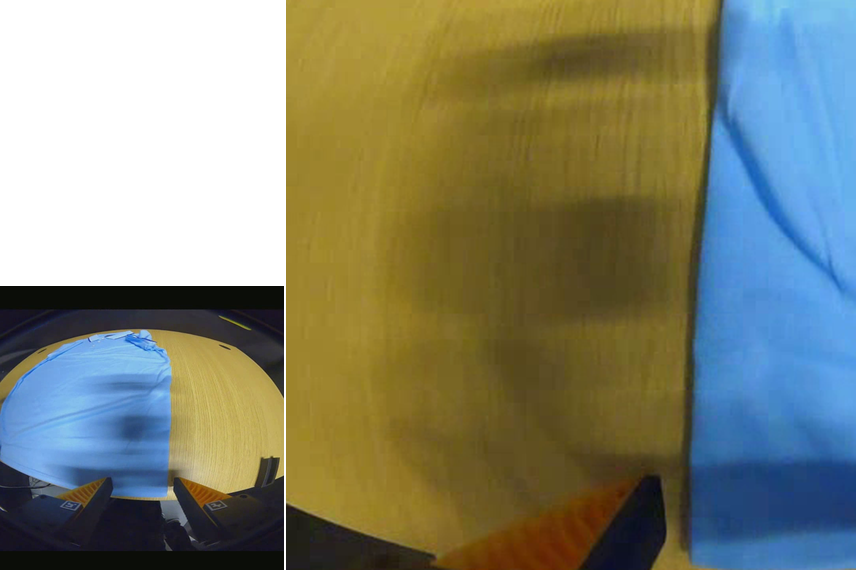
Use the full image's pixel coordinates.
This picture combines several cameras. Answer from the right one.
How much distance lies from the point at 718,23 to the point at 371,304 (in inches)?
7.35

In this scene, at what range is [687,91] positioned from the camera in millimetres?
168

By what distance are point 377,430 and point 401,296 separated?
6.3 centimetres

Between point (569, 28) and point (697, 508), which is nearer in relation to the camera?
point (697, 508)

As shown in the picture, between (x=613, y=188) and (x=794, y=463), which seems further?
(x=613, y=188)

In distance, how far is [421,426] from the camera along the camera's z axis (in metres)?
0.19

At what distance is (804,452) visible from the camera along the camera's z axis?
0.14 meters

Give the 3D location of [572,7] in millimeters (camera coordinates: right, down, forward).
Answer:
(-11, -131, 191)

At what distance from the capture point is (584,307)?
16.9cm

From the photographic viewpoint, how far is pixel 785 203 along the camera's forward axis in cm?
14.9

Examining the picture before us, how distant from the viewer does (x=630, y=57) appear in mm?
177

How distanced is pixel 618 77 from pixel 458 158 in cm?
7.1

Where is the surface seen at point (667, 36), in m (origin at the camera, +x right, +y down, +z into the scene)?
(0.029, -0.108, 0.174)

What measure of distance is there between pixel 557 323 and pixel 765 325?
2.70 inches

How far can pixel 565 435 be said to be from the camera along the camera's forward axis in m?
0.17

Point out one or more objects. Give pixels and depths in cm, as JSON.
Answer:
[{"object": "wooden table", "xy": [460, 156], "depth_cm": 19.6}]

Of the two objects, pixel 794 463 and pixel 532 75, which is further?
pixel 532 75

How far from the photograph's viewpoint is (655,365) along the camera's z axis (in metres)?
0.16
